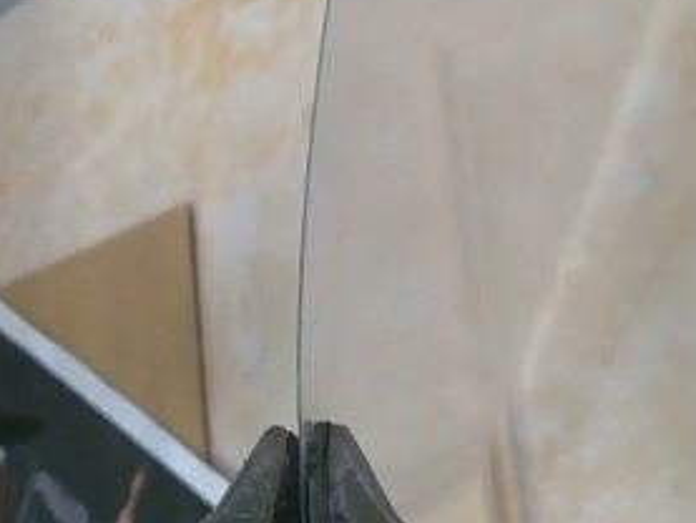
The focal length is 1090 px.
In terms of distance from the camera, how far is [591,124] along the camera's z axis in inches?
18.88

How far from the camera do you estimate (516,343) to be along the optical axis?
0.48 meters

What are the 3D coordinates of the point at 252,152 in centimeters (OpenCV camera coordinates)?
(-5.2, -6.0, 59.8)

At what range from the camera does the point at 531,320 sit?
48.0cm

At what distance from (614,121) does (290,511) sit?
0.38m

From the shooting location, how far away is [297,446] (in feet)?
0.43

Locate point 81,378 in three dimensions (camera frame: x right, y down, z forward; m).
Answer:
(-0.163, 0.072, 0.664)

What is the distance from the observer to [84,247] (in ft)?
2.25

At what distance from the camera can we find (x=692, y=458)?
0.41 metres

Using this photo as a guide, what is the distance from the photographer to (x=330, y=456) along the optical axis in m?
0.13

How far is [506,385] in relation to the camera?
1.589 ft

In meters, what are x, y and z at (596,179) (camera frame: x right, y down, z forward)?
(0.104, -0.034, 0.459)

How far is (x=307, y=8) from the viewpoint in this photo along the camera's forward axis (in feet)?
1.92

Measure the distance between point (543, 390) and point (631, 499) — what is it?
0.06 meters
